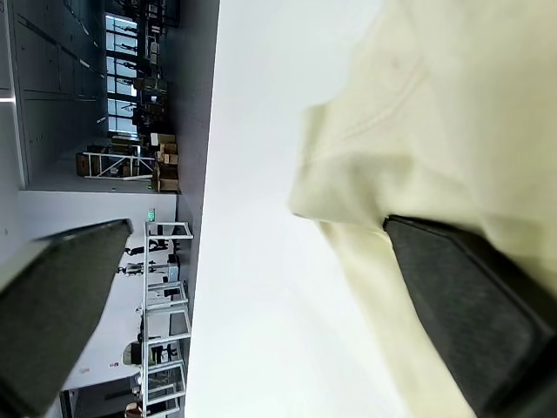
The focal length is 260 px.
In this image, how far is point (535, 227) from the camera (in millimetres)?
66

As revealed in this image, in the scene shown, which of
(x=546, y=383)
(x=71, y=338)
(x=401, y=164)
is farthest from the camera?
(x=401, y=164)

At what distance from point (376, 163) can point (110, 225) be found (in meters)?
0.091

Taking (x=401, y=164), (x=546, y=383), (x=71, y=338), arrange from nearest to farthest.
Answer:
(x=546, y=383)
(x=71, y=338)
(x=401, y=164)

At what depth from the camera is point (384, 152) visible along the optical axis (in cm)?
9.7

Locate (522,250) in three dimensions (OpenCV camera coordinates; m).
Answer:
(0.064, 0.008, 0.068)

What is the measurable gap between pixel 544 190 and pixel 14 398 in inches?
4.80

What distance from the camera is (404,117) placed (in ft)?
0.317

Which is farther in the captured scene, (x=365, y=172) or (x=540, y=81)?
(x=365, y=172)

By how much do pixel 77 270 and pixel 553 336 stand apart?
9.5cm

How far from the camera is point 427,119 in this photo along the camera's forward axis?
8.9 centimetres

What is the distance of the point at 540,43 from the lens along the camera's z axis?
0.214ft

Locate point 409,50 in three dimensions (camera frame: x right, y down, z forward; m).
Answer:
(0.048, -0.061, 0.095)

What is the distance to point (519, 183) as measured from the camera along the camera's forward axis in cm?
6.8

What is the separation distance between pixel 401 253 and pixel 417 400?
0.211ft

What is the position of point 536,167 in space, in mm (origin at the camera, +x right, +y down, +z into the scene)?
(65, -13, 66)

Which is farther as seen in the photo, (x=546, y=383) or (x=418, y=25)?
(x=418, y=25)

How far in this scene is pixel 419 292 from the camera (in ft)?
0.231

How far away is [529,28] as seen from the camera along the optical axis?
6.7 cm

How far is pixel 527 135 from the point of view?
67 mm

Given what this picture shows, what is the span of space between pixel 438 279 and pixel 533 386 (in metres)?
0.025

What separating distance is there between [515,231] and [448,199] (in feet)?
0.062

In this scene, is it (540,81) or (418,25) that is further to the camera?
(418,25)
